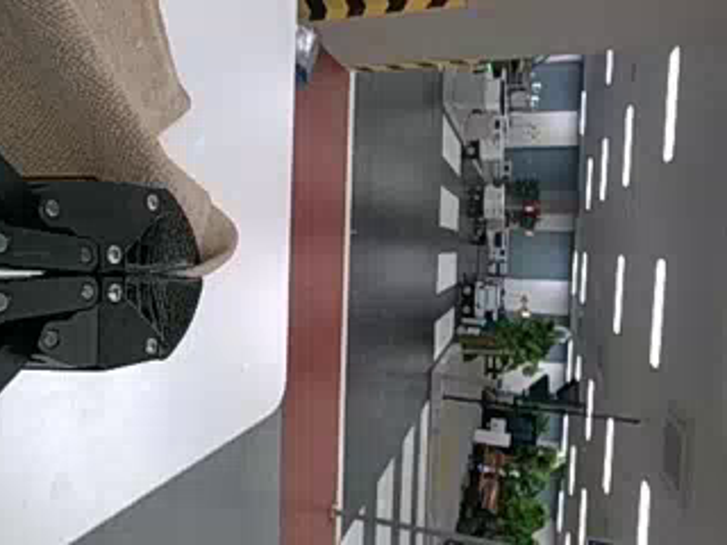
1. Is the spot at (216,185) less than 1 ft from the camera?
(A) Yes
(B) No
(B) No
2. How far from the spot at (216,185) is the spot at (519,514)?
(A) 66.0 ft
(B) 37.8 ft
(B) 37.8 ft
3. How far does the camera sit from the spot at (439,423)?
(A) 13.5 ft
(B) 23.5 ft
(B) 23.5 ft
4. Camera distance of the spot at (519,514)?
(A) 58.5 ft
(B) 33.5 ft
(B) 33.5 ft
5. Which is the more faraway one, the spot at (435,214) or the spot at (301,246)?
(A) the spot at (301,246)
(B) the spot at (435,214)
(B) the spot at (435,214)
